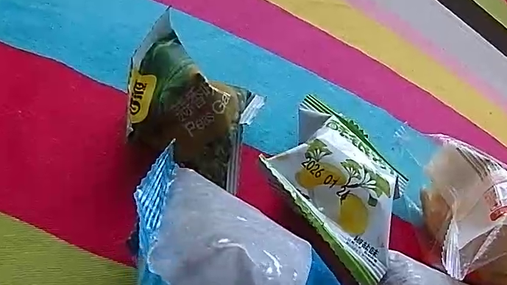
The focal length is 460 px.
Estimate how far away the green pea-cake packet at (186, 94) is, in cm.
15.7
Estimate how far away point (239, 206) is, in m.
0.125
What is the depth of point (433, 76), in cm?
27.7
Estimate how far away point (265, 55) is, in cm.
21.8
